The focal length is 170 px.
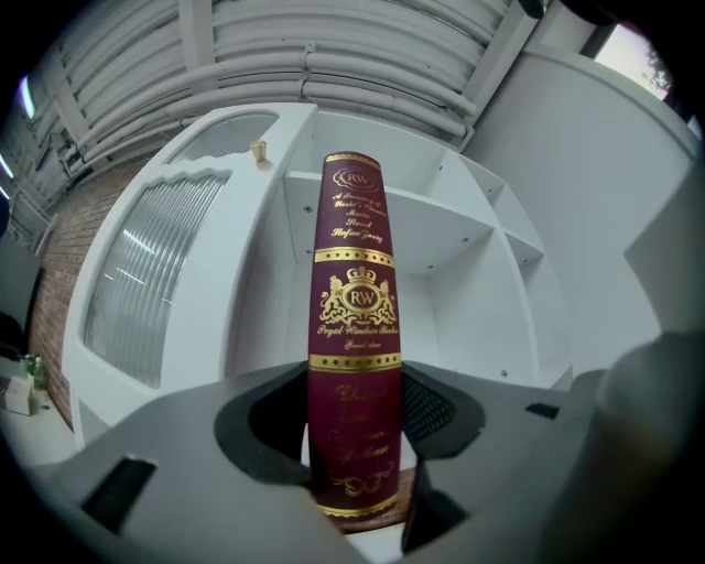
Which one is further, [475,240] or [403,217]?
[475,240]

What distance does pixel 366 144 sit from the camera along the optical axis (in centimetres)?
39.4

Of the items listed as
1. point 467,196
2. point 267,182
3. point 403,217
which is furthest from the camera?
point 467,196

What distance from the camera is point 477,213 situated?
30.9 centimetres

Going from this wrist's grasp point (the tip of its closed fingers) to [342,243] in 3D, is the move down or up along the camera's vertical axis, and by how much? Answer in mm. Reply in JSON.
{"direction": "up", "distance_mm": 73}

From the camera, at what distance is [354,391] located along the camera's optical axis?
65 mm

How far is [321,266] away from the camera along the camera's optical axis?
0.276 ft

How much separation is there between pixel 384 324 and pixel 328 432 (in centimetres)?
5.9

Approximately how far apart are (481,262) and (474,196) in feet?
0.541

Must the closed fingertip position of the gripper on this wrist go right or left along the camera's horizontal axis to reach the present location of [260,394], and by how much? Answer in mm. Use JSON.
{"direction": "left", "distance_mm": 40}

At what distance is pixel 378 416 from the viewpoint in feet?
0.211

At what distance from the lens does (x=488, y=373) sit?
244 millimetres

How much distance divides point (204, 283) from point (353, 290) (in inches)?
4.69

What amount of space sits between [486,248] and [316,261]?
0.359 m

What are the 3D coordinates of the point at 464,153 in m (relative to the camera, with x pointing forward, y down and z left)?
(0.940, -0.978, -0.856)

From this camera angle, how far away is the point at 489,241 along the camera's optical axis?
0.906ft

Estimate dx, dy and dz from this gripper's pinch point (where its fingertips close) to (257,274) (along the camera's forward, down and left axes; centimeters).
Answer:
(4.1, -6.0, 10.1)

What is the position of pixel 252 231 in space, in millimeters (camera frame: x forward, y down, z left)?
(132, -44, 88)

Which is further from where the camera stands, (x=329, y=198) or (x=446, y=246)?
(x=446, y=246)

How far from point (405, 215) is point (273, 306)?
0.815ft

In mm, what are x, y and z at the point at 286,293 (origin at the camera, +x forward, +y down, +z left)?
(313, 24, 127)

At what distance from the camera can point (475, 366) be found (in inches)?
10.99

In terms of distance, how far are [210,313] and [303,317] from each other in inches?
10.42

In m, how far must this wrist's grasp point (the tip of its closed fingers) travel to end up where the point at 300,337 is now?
0.268

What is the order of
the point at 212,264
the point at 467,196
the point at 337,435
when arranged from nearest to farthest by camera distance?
the point at 337,435, the point at 212,264, the point at 467,196

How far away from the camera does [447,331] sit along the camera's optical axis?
1.227ft

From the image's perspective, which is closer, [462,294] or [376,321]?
[376,321]
